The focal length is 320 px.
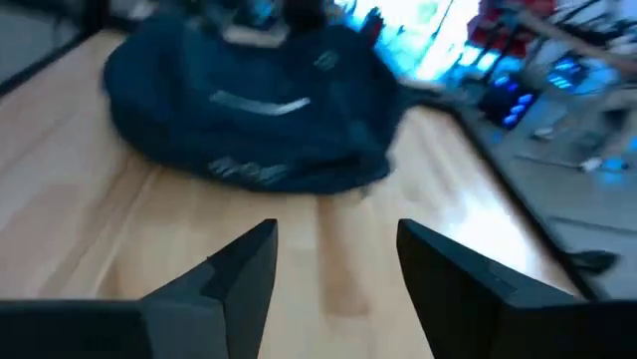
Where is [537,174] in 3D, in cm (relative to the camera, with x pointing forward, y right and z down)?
(307.4, 211.1, -5.6)

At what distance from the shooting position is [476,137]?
664 millimetres

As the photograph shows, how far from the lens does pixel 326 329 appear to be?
0.284 m

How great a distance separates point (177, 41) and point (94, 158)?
17.0 cm

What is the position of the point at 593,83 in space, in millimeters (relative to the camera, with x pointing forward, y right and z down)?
(3170, 2734, -954)

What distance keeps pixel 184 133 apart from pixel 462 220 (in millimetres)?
376

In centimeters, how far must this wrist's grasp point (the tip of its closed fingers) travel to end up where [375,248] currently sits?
27.4

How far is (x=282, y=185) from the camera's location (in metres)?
0.381

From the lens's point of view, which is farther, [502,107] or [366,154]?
[502,107]

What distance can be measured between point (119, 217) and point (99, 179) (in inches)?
2.36

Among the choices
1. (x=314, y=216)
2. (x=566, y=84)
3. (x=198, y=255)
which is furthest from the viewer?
(x=566, y=84)

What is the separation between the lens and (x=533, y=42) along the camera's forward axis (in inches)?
131.24

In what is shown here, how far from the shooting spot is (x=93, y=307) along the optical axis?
0.035 meters

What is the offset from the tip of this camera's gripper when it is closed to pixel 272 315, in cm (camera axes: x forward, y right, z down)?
(17.1, -5.0, 9.9)

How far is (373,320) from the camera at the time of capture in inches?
11.90

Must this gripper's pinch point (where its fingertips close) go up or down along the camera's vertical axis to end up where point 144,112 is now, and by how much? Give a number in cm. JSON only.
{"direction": "up", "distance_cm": 8.6}

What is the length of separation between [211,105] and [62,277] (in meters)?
0.203

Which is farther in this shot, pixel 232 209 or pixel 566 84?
pixel 566 84

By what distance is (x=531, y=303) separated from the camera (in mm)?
56

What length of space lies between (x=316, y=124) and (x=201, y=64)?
0.556 feet

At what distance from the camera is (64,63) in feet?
1.564

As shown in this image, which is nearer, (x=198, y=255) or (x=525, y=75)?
(x=198, y=255)

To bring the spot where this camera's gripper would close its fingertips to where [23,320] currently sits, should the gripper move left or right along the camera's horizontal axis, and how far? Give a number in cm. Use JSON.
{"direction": "left", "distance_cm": 4.1}

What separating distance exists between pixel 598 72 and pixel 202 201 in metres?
4.127

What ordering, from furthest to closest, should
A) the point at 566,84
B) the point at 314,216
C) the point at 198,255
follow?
the point at 566,84
the point at 314,216
the point at 198,255

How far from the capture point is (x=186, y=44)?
0.407 meters

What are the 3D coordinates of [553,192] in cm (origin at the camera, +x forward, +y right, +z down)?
(286.8, 211.4, 11.7)
